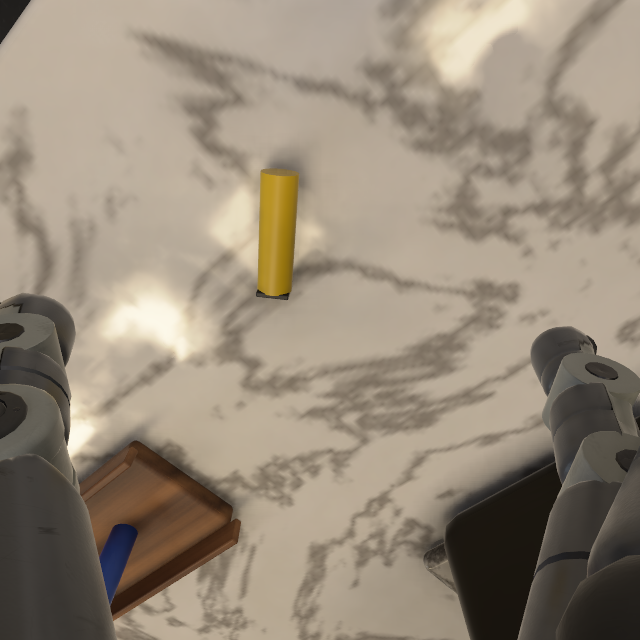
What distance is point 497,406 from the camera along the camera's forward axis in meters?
0.411

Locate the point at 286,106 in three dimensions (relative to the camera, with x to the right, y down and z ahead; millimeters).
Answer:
(-22, -139, 292)

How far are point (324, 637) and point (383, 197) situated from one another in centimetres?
57.1

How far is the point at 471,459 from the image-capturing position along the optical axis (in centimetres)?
44.2

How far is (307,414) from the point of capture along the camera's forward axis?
16.26 inches

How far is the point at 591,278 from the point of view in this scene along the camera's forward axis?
0.353 meters

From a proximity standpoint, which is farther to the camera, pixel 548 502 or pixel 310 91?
pixel 548 502

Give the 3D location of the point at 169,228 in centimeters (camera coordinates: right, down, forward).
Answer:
(-11.0, -6.7, 32.9)

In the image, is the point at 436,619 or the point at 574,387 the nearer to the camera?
the point at 574,387

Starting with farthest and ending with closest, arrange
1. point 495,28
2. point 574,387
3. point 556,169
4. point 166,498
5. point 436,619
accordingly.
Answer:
1. point 436,619
2. point 166,498
3. point 556,169
4. point 495,28
5. point 574,387

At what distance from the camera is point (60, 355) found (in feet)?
0.436

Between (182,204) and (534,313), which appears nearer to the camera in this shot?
(182,204)

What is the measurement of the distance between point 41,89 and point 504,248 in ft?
1.097

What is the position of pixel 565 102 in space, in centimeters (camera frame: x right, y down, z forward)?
(16.0, -14.2, 29.4)

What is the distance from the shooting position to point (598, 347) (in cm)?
38.3

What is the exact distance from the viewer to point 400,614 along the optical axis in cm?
56.6

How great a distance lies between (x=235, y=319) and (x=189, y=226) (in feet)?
0.268

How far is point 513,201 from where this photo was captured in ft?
1.061

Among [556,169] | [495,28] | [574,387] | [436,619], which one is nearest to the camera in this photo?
[574,387]

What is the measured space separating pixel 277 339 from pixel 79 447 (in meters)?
0.227

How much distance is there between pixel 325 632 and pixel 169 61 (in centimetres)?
65.0

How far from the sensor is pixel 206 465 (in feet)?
1.448

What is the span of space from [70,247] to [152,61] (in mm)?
146
